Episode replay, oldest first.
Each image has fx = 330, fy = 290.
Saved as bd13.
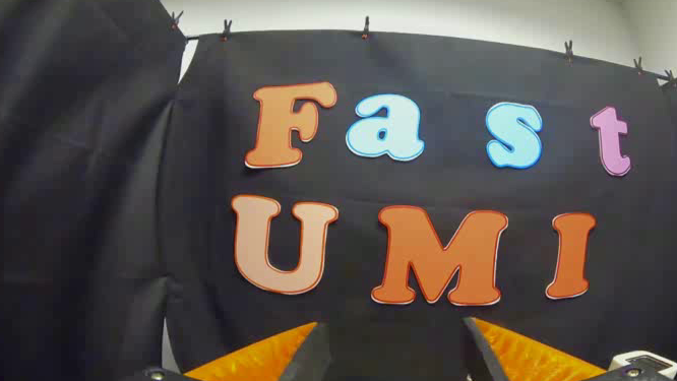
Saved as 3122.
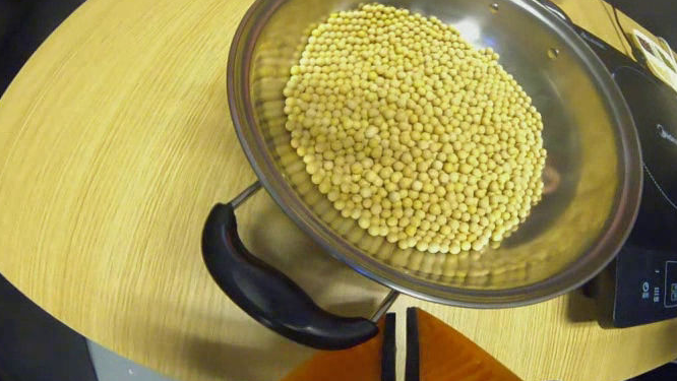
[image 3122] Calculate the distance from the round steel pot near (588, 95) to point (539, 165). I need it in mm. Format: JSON {"value_mm": 79}
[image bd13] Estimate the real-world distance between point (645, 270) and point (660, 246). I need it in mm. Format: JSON {"value_mm": 85}
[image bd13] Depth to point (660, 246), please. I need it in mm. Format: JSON {"value_mm": 518}
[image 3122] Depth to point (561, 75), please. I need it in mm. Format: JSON {"value_mm": 194}
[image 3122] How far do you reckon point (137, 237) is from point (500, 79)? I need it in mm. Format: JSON {"value_mm": 271}
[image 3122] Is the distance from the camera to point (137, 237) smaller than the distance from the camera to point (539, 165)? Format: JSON {"value": true}
